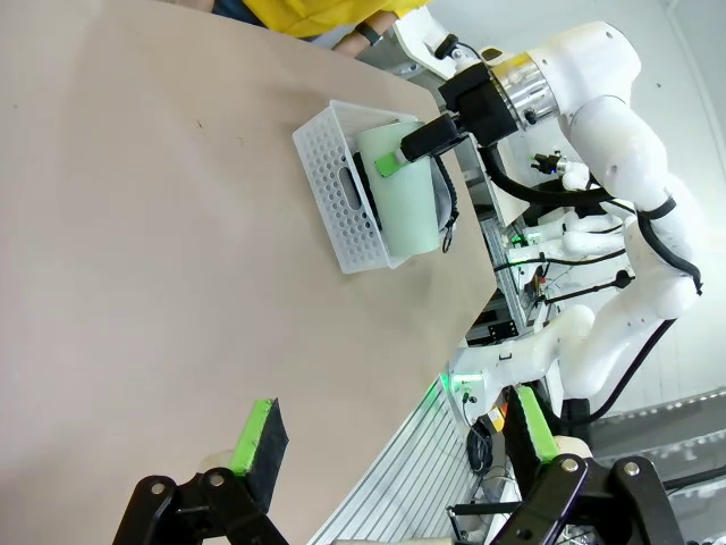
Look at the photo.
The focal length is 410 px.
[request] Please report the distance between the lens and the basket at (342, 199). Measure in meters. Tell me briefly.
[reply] Relative to the camera, the basket at (342, 199) sits at a depth of 0.493 m.
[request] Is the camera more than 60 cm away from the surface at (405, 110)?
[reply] Yes
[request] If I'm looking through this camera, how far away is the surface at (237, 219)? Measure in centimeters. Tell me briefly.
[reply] From the viewpoint of this photo, the surface at (237, 219) is 39.7 cm away.
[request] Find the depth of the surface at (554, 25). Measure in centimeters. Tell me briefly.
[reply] The range from the camera to the surface at (554, 25) is 251.1 cm.
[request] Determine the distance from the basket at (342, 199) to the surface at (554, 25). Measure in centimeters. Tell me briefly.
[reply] The distance of the basket at (342, 199) from the surface at (554, 25) is about 310.7 cm.
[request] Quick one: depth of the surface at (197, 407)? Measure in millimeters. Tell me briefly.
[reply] The range from the camera to the surface at (197, 407) is 310 mm.
